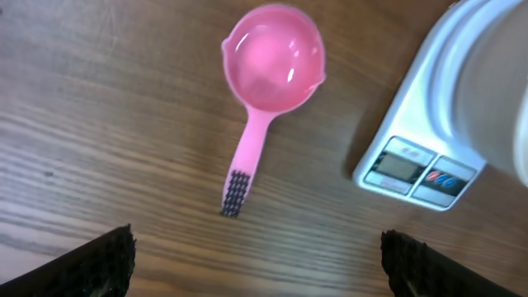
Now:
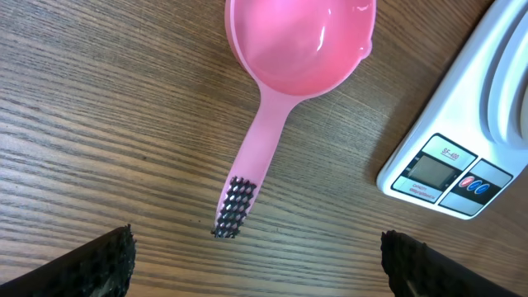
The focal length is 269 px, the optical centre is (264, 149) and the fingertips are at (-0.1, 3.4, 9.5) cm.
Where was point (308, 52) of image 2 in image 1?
[282, 82]
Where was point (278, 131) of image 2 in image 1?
[262, 137]
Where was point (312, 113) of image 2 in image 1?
[293, 124]
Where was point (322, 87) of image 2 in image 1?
[291, 105]
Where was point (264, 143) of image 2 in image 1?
[253, 146]
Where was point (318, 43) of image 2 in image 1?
[289, 76]
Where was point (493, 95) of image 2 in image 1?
[435, 104]
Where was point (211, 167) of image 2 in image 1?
[219, 166]
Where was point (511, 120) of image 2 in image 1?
[450, 121]
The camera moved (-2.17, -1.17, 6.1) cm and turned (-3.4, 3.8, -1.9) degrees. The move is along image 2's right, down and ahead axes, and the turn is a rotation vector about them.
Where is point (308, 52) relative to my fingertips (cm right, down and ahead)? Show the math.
In image 1: (282, 82)
Lens distortion: small
Corrected for the turn = (282, 82) rotated by (3.4, -3.8, 1.9) degrees = (267, 65)
Parallax in x = 267 − 308 = -41 px
Pixels from centre = 267 − 264 = 3 px
Depth = (focal length × move right − pixels from centre × move ahead) / parallax = (269 × (-2.17) − 3 × 6.1) / (-41) = (-583.73 − 18.3) / (-41) = -602.03 / (-41) = 14.7 cm
Right of the camera = (x − centre x) × depth / focal length = (308 − 264) × 14.7 / 269 = 2.4 cm
Down from the camera = (y − centre y) × depth / focal length = (52 − 149) × 14.7 / 269 = -5.3 cm
From the fingertips = (right, down, depth) − fingertips = (2.4, -5.3, 14.7) − (-0.1, 3.4, 9.5) = (2.5, -8.7, 5.2) cm
Would closing now pinch that exact spot? no
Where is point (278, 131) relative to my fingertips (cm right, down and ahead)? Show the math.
In image 1: (262, 137)
Lens distortion: small
Corrected for the turn = (262, 137) rotated by (3.4, -3.8, 1.9) degrees = (245, 121)
Parallax in x = 245 − 278 = -33 px
Pixels from centre = 245 − 264 = -19 px
Depth = (focal length × move right − pixels from centre × move ahead) / parallax = (269 × (-2.17) − (-19) × 6.1) / (-33) = (-583.73 − (-115.9)) / (-33) = -467.83 / (-33) = 14.2 cm
Right of the camera = (x − centre x) × depth / focal length = (278 − 264) × 14.2 / 269 = 0.7 cm
Down from the camera = (y − centre y) × depth / focal length = (131 − 149) × 14.2 / 269 = -1.0 cm
From the fingertips = (right, down, depth) − fingertips = (0.7, -1.0, 14.2) − (-0.1, 3.4, 9.5) = (0.8, -4.4, 4.7) cm
Would closing now pinch that exact spot? no
